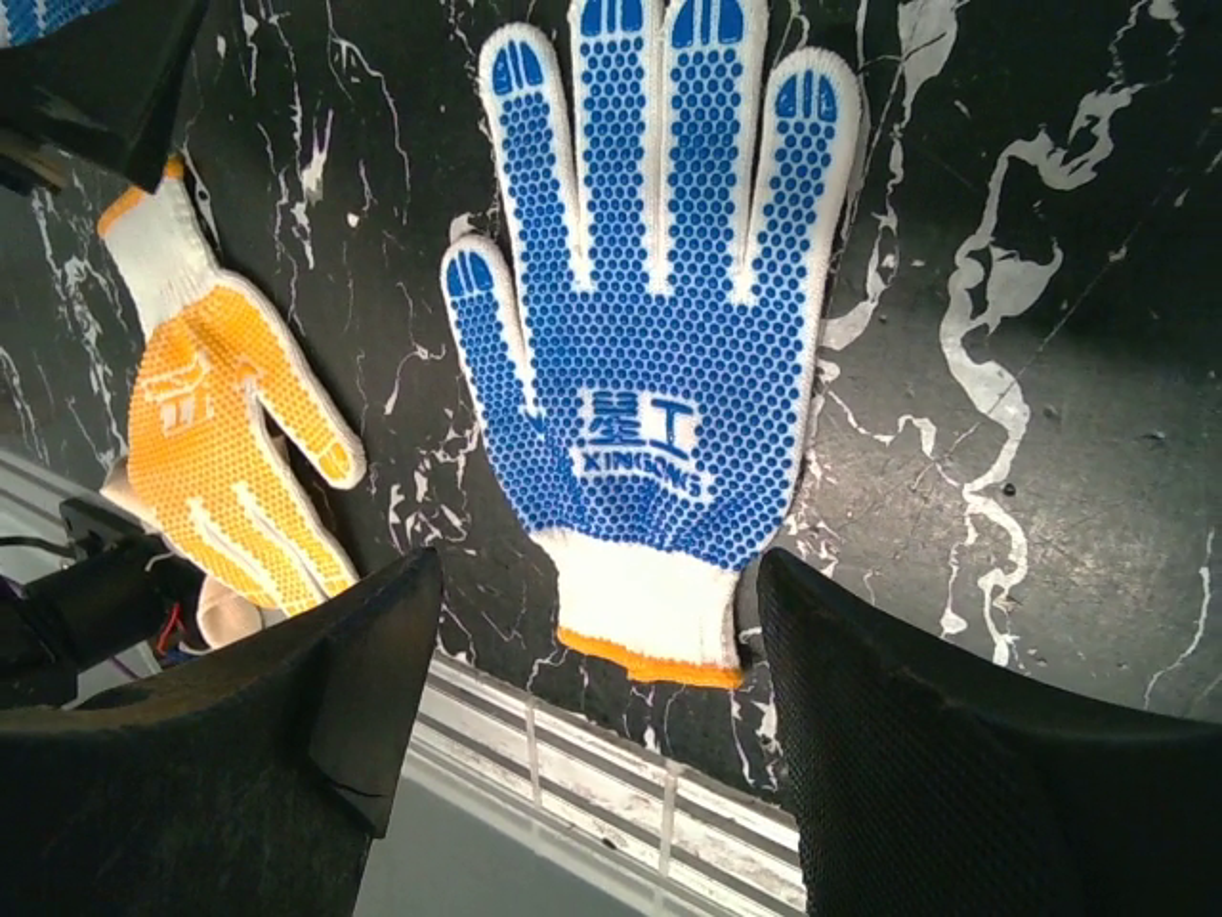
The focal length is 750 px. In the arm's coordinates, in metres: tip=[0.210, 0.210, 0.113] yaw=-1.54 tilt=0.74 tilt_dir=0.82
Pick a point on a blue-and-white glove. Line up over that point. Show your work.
Blue-and-white glove: at (642, 377)
Going straight down, the gripper lands at: (772, 439)
Offset right in the image ≈ -0.046 m
Offset up in the image ≈ 0.011 m
Image right, in the arm's axes = (cos(yaw), sin(yaw)) = (cos(-1.54), sin(-1.54)) = (0.031, -1.000)
Image up, in the arm's axes = (-sin(yaw), cos(yaw)) = (1.000, 0.031)
Move = offset right · image right + offset up · image up = -0.046 · (0.031, -1.000) + 0.011 · (1.000, 0.031) = (0.010, 0.046) m
Target = tip + move = (0.210, 0.210) + (0.010, 0.046) = (0.220, 0.256) m
Distance to move = √(0.010² + 0.046²) = 0.047 m
Lined up before moving (within 0.02 m)? 0.047 ≥ 0.02, so no
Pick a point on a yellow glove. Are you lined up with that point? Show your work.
Yellow glove: at (222, 362)
Going straight down, the gripper lands at: (772, 439)
Offset right in the image ≈ -0.261 m
Offset up in the image ≈ -0.009 m (as if seen from straight overhead; perspective puts the point's pixel above the landing spot)
Image right, in the arm's axes = (cos(yaw), sin(yaw)) = (cos(-1.54), sin(-1.54)) = (0.031, -1.000)
Image up, in the arm's axes = (-sin(yaw), cos(yaw)) = (1.000, 0.031)
Move = offset right · image right + offset up · image up = -0.261 · (0.031, -1.000) + (-0.009) · (1.000, 0.031) = (-0.017, 0.261) m
Target = tip + move = (0.210, 0.210) + (-0.017, 0.261) = (0.193, 0.471) m
Distance to move = √((-0.017)² + 0.261²) = 0.262 m
Lined up (within 0.02 m)? 0.262 ≥ 0.02, so no
